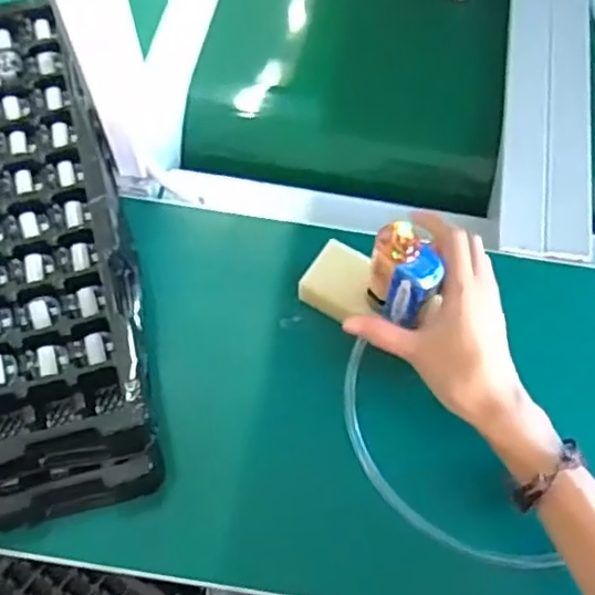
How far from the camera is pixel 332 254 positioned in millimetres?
514

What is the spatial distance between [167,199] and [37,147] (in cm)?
11.3

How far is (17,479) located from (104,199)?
0.687 feet

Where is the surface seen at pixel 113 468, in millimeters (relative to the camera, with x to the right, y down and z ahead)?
(-121, 113, 441)

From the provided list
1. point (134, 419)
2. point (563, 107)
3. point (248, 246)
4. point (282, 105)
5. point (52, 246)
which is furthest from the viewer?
point (282, 105)

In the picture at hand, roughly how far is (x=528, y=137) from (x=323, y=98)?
21.7 centimetres

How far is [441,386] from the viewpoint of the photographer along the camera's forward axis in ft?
1.41

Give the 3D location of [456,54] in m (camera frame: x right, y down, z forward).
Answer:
(0.166, -0.251, 0.704)

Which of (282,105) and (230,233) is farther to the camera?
(282,105)

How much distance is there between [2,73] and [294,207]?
10.28 inches

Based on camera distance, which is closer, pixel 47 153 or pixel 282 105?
pixel 47 153

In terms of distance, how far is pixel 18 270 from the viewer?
49.4 centimetres

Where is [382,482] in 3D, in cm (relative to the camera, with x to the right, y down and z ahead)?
(6.1, 13.3, 46.9)

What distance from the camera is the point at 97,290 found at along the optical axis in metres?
0.48

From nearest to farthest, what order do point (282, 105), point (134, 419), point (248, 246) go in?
point (134, 419), point (248, 246), point (282, 105)

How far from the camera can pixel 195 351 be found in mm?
516

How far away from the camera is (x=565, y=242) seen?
561 millimetres

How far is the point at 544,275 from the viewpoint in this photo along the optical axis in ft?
1.84

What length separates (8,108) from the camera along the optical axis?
56.0 centimetres

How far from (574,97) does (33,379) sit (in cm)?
53.9

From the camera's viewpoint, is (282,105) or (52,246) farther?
(282,105)

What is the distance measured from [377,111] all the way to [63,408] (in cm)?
43.4

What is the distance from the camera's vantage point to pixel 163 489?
479mm
